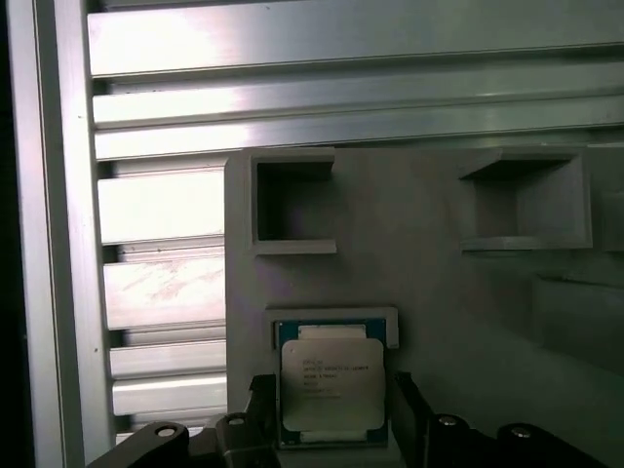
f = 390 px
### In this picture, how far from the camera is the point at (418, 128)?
7.3 inches

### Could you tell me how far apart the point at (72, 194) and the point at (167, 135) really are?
2.1 inches

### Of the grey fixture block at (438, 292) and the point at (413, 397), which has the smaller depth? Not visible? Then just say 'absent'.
The point at (413, 397)

